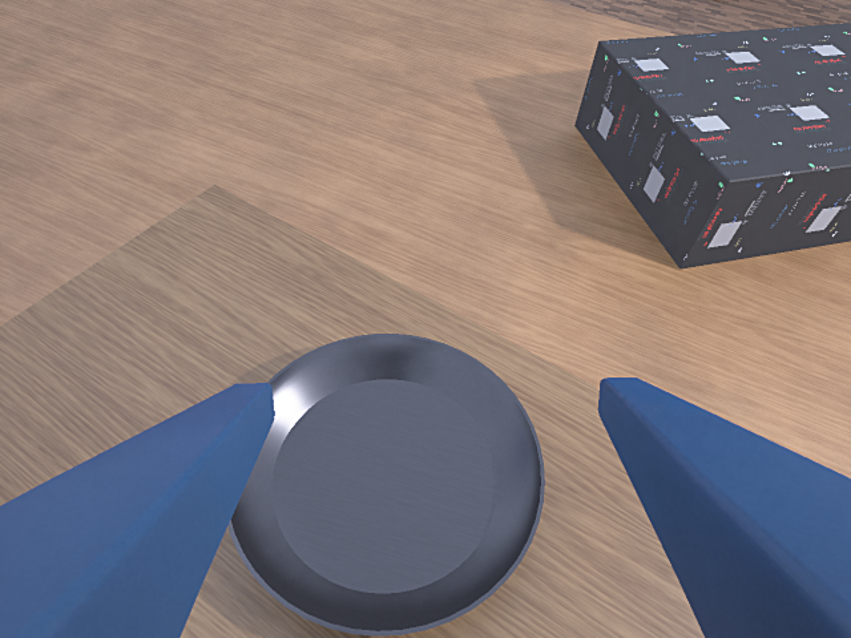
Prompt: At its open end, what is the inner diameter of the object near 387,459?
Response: 13.7 centimeters

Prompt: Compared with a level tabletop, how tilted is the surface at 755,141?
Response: 0°

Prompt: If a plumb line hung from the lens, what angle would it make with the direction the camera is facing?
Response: 39°

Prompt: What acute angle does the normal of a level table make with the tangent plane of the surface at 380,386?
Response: 89°

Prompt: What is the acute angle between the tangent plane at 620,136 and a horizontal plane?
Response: 90°

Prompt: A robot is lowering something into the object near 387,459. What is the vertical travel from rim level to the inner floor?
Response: 1.5 centimeters

